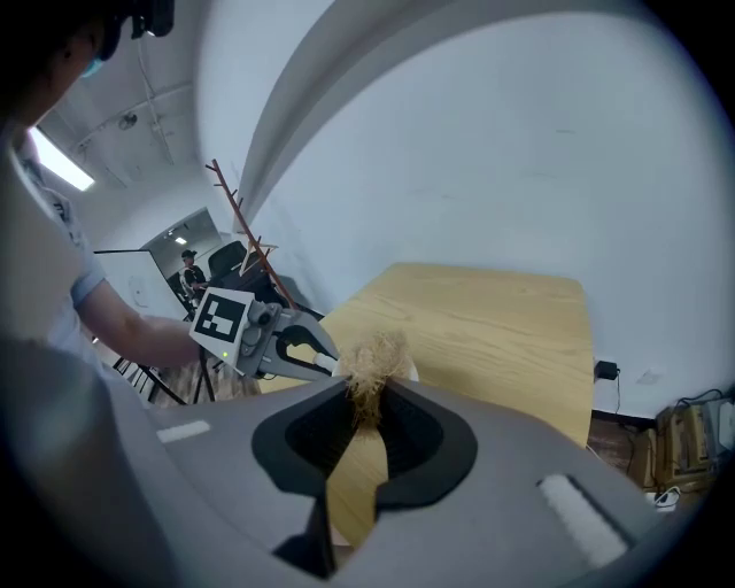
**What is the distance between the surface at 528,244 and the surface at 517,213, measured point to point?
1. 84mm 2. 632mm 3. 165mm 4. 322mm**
1. 84mm

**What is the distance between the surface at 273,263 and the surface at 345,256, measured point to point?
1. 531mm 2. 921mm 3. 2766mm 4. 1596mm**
4. 1596mm

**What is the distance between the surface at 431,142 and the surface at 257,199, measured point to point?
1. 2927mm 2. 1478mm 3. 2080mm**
2. 1478mm

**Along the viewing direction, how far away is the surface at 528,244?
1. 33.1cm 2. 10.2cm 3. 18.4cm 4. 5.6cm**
1. 33.1cm

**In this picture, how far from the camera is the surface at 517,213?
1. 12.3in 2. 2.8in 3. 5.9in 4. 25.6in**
1. 12.3in

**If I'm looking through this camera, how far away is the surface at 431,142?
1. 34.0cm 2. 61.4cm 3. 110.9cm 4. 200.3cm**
1. 34.0cm

